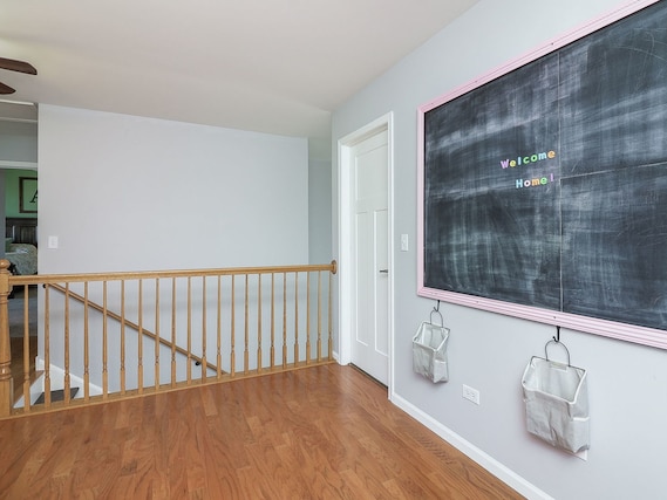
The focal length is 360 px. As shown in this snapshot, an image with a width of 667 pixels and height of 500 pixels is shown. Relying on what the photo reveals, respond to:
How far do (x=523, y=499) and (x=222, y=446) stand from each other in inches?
60.1

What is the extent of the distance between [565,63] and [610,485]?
1599mm

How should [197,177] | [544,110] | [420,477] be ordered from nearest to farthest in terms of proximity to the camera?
[544,110] < [420,477] < [197,177]

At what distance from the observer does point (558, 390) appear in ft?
4.66

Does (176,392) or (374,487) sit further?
(176,392)

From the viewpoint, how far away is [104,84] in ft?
9.39

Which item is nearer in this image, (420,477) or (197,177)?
(420,477)

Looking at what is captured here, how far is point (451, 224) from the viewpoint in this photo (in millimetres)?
1955

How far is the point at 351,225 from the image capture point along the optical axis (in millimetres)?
3232

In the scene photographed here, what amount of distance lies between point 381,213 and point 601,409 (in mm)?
1831

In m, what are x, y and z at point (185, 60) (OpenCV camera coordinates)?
(-0.98, -1.27, 2.45)

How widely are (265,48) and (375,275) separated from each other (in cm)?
178

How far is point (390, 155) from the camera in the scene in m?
2.47

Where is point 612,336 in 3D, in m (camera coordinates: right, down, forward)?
(1.00, 0.31, 1.24)

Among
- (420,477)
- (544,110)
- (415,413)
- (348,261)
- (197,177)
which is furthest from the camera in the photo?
(197,177)

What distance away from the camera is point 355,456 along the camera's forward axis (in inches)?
75.1

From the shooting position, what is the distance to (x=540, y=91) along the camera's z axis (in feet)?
4.86

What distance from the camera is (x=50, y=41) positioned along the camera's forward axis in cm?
223

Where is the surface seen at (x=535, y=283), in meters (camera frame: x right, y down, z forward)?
(0.87, 0.15, 1.52)

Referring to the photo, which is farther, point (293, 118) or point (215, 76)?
point (293, 118)

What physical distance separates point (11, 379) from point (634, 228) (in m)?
3.49

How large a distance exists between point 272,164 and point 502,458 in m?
3.58

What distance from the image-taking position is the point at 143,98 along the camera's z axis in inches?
124
